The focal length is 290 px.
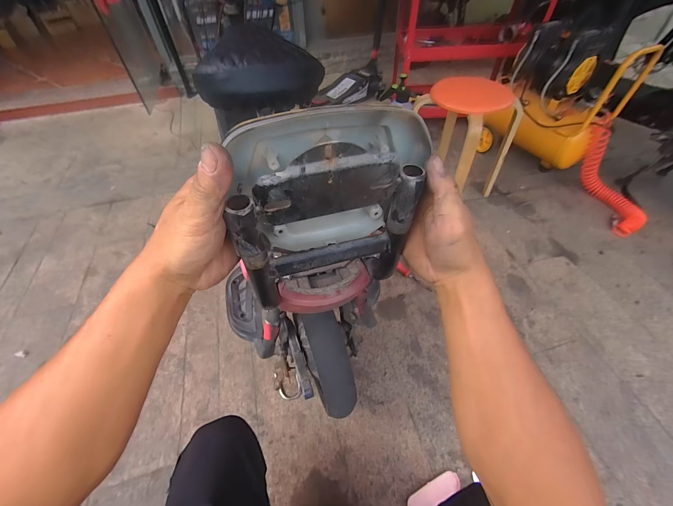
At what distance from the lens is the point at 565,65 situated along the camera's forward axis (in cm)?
106.2

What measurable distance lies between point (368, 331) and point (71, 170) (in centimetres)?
180.7

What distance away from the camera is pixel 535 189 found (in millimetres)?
1242

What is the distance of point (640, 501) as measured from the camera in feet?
2.13

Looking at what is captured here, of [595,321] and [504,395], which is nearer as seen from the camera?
[504,395]

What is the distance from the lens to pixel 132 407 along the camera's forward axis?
0.23 m

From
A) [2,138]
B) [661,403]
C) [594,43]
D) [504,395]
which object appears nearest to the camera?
[504,395]

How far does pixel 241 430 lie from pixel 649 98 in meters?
1.71

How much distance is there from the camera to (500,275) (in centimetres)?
100.2

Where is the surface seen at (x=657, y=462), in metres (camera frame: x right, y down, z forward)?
(0.758, 0.494, 0.688)

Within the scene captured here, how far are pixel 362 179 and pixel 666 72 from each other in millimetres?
1914

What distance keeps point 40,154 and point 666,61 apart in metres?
3.21

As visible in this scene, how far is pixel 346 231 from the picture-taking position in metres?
0.28

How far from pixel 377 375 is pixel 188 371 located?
55.7cm

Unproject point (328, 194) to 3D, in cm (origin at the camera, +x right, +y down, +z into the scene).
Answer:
(-0.6, -4.5, 22.4)

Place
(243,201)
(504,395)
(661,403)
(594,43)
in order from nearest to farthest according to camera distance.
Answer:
1. (243,201)
2. (504,395)
3. (661,403)
4. (594,43)

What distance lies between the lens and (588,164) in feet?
3.75

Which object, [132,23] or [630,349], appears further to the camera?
[132,23]

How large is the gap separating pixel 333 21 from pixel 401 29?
0.86 m

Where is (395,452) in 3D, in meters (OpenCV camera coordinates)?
(0.146, 0.490, 0.716)

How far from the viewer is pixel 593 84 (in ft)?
3.45

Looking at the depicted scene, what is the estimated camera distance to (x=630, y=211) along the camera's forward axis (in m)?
1.04

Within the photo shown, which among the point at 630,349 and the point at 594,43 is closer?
the point at 630,349
